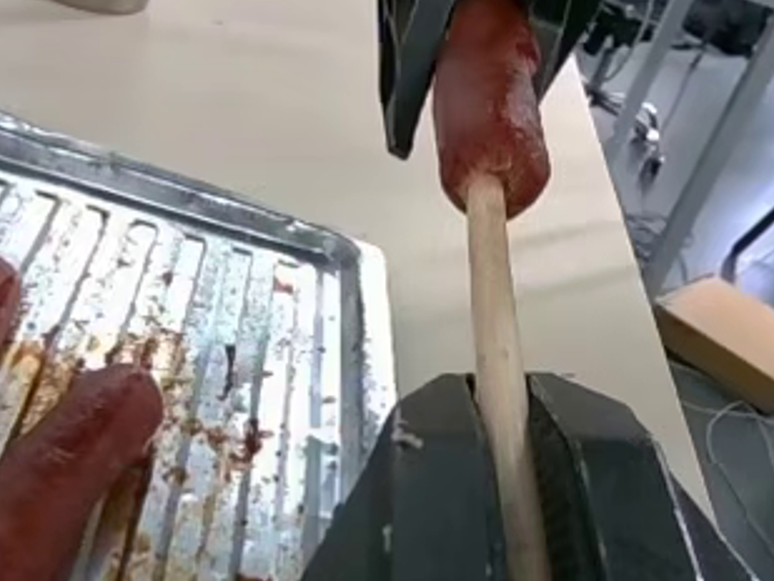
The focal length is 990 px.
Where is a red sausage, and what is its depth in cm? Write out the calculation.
Pixel: (484, 93)
Opposite edges: (434, 95), (534, 86)
Span in pixels = √((534 − 434)² + (95 − 86)²) = 100 px
Actual span ≈ 1.6 cm
Distance = focal length × actual span ÷ span in pixels = 990 × 1.6 ÷ 100 = 15.8 cm
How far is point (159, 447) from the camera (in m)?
0.202
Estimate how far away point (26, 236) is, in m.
0.243
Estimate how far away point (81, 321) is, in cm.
22.5
